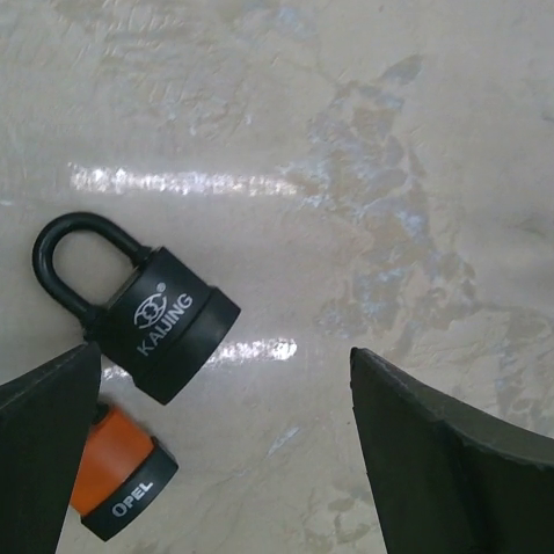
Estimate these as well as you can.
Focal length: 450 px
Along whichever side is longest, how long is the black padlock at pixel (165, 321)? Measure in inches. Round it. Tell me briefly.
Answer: I'd say 3 inches.
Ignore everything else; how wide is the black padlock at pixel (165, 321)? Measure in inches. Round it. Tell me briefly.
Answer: Around 2 inches, I'd say.
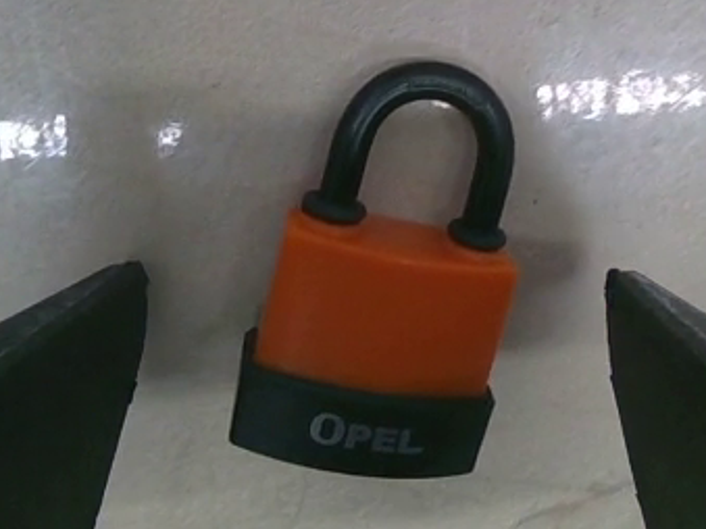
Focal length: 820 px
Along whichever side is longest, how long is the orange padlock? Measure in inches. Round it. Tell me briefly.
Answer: I'd say 3 inches.
